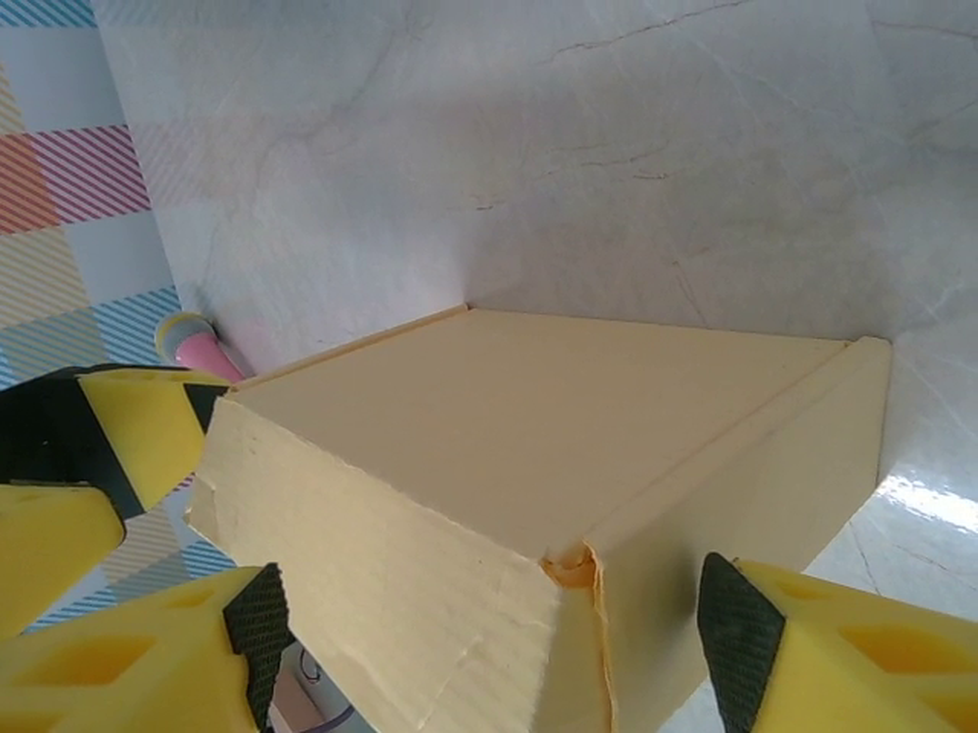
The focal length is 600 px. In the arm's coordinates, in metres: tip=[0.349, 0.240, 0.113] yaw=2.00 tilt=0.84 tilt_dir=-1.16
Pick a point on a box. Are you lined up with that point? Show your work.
Box: at (535, 460)
Spot straight below the gripper: (491, 594)
Offset right in the picture ≈ -0.013 m, after correcting for the viewing angle (in raw pixels, the point is right of the landing spot)
Offset up in the picture ≈ 0.008 m
Picture right, in the arm's axes = (cos(yaw), sin(yaw)) = (cos(2.00), sin(2.00)) = (-0.416, 0.909)
Picture up, in the arm's axes = (-sin(yaw), cos(yaw)) = (-0.909, -0.416)
Move = offset right * picture right + offset up * picture up = -0.013 * (-0.416, 0.909) + 0.008 * (-0.909, -0.416) = (-0.002, -0.015) m
New position = tip + move = (0.349, 0.240) + (-0.002, -0.015) = (0.347, 0.225) m
Distance to move = sqrt((-0.002)^2 + (-0.015)^2) = 0.015 m
Lined up (within 0.02 m)? 0.015 < 0.02, so yes
